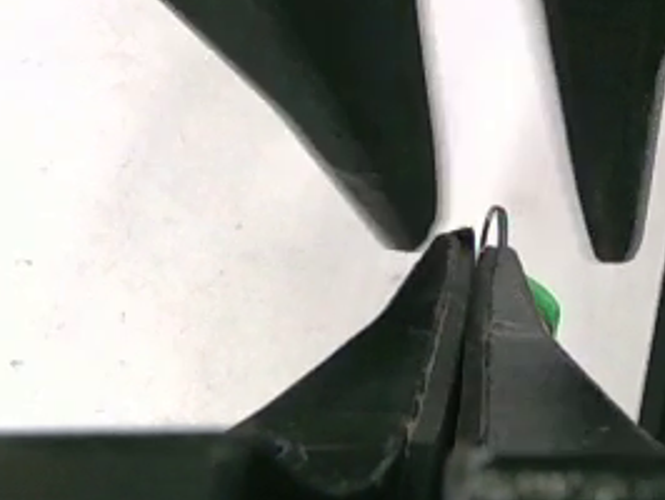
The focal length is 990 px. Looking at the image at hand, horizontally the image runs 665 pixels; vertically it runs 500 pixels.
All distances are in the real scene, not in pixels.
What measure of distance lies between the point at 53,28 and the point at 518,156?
0.200 m

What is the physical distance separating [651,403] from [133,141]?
0.218 metres

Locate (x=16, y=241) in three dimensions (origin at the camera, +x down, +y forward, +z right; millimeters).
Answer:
(-4, 379, -111)

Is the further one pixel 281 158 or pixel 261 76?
pixel 281 158

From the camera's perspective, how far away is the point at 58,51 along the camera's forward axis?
16.50 inches

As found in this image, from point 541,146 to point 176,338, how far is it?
0.153 m

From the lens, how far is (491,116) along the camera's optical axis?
38.9 centimetres

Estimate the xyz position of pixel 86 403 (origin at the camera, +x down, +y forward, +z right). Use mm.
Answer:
(49, 348, -79)

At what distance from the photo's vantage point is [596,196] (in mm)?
129

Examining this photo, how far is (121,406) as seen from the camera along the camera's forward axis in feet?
1.136

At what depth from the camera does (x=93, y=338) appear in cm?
35.9

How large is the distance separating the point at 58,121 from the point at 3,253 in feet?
0.191

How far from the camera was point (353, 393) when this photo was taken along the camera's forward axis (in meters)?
0.091

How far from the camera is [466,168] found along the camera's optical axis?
0.379m

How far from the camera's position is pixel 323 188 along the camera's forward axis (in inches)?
14.97

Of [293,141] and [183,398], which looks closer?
[183,398]

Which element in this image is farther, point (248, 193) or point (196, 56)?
point (196, 56)
